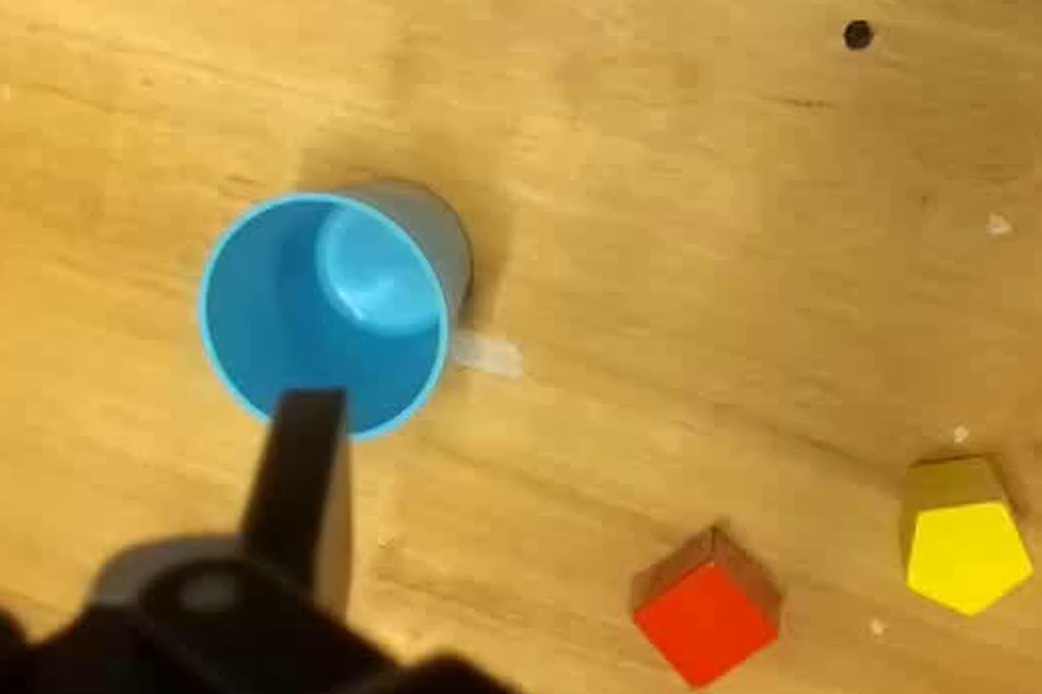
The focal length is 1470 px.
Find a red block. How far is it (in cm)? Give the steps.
Pixel: (707, 621)
Edges: (655, 647), (765, 564)
Span in pixels = √((765 − 655)² + (647 − 564)²) = 138 px
Physical span ≈ 4.8 cm
Distance = focal length × physical span ÷ span in pixels = 1470 × 4.8 ÷ 138 = 51.1 cm
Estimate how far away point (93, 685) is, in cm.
11.0
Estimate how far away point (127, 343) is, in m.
0.547
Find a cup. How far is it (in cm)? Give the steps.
Pixel: (311, 303)
Edges: (203, 275), (456, 329)
Span in pixels = √((456 − 203)² + (329 − 275)²) = 259 px
Physical span ≈ 8.6 cm
Distance = focal length × physical span ÷ span in pixels = 1470 × 8.6 ÷ 259 = 48.8 cm
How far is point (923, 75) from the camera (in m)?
0.461
